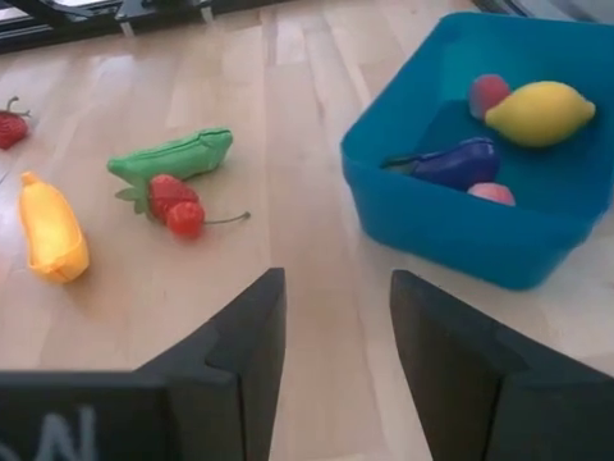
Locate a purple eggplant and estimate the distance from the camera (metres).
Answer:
(456,164), 0.258 metres

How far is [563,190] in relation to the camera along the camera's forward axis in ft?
0.894

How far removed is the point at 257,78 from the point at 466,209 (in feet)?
0.961

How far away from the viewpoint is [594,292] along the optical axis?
0.226 meters

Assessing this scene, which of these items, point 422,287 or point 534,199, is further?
point 534,199

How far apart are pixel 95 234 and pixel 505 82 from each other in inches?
12.74

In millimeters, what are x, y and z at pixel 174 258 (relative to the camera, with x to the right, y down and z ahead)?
(-89, 19, 278)

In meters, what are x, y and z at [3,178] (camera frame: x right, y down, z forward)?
(-0.272, -0.046, 0.361)

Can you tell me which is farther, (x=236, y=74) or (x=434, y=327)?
(x=236, y=74)

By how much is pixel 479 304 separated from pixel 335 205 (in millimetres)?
113

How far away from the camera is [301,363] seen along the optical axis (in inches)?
8.69

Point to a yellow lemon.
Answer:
(539, 113)

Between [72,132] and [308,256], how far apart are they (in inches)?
11.40

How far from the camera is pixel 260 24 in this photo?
50.5 cm

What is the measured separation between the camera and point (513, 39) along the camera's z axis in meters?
0.290

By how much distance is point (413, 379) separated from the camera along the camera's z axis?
90mm

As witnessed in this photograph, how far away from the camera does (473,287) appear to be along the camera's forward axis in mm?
237

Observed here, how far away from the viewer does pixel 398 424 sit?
0.642 ft

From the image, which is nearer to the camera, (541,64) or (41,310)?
(41,310)
